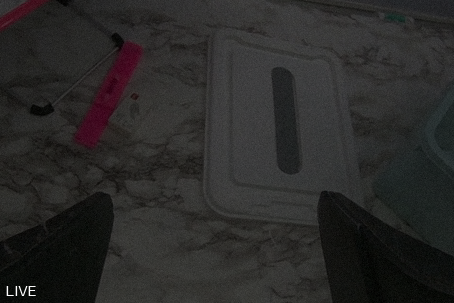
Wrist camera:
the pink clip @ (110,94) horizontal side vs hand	Left
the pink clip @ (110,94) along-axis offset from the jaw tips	29 centimeters
